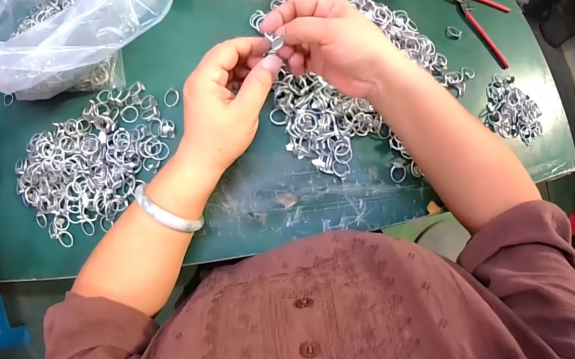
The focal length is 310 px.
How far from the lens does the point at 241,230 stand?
0.996 ft

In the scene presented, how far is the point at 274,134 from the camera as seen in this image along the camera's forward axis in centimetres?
31.8

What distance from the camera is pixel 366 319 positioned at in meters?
0.195

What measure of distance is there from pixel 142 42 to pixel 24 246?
0.997 ft

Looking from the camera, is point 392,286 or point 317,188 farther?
point 317,188

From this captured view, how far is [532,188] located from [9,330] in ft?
5.027

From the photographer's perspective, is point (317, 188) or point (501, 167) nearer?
point (501, 167)

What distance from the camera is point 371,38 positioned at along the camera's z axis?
0.699 ft

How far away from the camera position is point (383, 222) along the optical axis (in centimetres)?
31.6

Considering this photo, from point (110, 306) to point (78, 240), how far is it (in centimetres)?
11.7

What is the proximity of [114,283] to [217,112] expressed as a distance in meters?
0.174

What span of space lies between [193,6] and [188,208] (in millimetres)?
271

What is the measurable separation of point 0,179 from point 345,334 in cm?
45.2

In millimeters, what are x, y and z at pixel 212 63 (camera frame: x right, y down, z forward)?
(-55, -89, 219)

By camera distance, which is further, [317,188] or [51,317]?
[317,188]

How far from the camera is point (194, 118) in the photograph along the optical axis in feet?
0.731

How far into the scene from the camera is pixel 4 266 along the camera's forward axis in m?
0.268

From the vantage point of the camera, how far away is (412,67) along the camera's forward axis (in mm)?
218

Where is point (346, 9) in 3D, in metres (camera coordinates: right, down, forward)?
(0.051, -0.136, 0.218)

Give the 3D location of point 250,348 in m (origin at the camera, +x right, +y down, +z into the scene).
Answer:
(-0.022, 0.112, 0.181)

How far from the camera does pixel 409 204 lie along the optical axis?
12.62 inches
